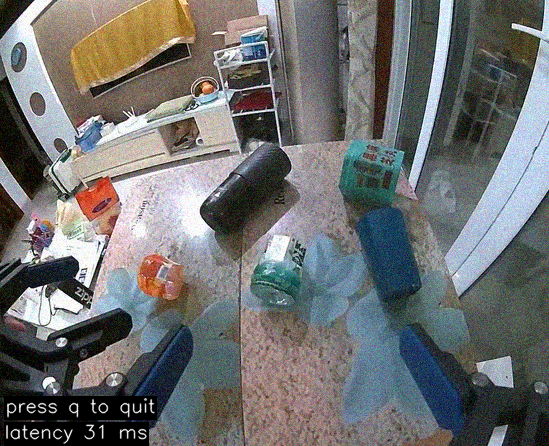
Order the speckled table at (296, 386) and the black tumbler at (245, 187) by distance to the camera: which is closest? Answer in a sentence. The speckled table is nearer the lens.
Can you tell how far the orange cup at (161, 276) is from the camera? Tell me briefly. Around 33.9 centimetres.
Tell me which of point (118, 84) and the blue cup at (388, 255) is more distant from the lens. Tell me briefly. Point (118, 84), I'd say.
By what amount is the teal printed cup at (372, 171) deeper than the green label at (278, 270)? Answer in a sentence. The teal printed cup at (372, 171) sits 5.6 centimetres further back.
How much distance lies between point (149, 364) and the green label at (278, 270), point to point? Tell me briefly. Estimated: 23.6 centimetres.
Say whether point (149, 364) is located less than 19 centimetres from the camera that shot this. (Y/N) Y
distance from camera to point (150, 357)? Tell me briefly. 8.2 centimetres, roughly.
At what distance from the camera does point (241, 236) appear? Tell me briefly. Looks like 43.1 centimetres.
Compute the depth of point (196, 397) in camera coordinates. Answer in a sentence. I'd say 27.3 centimetres.
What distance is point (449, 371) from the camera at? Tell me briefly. Roughly 6.1 centimetres.
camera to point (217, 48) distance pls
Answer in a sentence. It's 153.3 centimetres away.
